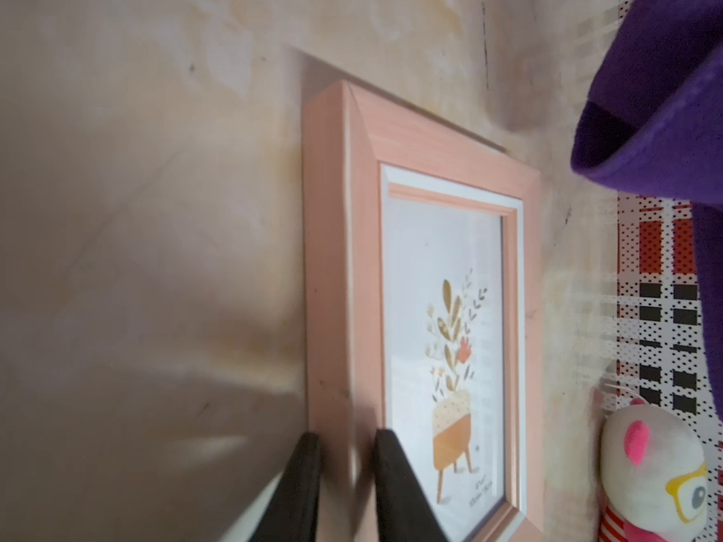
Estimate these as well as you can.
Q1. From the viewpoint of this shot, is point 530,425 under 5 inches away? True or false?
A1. false

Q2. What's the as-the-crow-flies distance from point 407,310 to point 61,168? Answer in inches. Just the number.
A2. 4.0

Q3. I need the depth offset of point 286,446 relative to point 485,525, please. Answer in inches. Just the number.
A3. -2.6

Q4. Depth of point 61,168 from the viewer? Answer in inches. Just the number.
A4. 2.3

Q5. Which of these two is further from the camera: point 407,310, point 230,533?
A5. point 407,310

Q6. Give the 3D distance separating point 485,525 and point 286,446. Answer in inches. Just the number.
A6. 4.9

